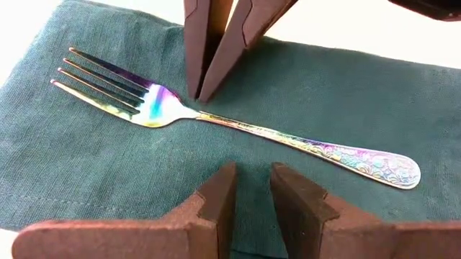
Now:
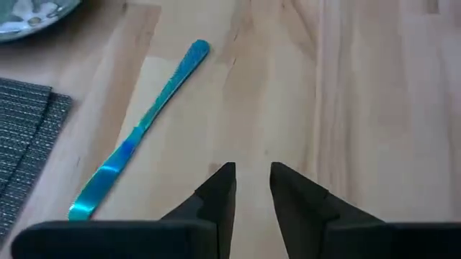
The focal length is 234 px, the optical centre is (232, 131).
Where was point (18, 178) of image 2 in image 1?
out of view
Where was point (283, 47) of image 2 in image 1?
out of view
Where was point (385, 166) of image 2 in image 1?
out of view
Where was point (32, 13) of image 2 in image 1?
out of view
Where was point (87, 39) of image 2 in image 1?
out of view
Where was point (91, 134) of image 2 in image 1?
out of view
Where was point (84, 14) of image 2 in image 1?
out of view
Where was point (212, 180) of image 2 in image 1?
on the gripper
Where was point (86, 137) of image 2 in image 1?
out of view
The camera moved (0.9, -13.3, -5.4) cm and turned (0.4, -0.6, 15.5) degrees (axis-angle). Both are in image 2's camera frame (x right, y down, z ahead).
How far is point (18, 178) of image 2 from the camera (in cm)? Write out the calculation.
In image 1: out of view, so can't triangulate
Depth ~ 21.2 cm
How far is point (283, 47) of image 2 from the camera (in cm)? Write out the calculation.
In image 1: out of view, so can't triangulate
Depth ~ 25.7 cm
